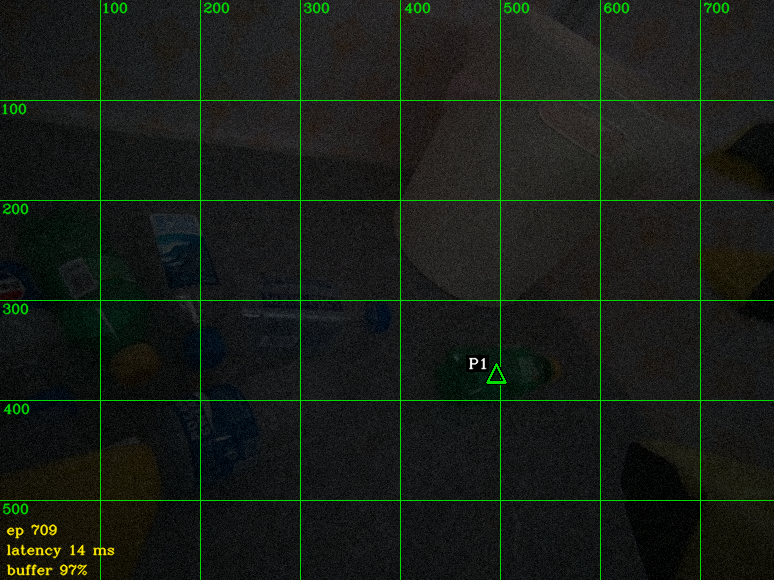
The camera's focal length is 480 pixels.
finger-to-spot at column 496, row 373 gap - 39.7 centimetres
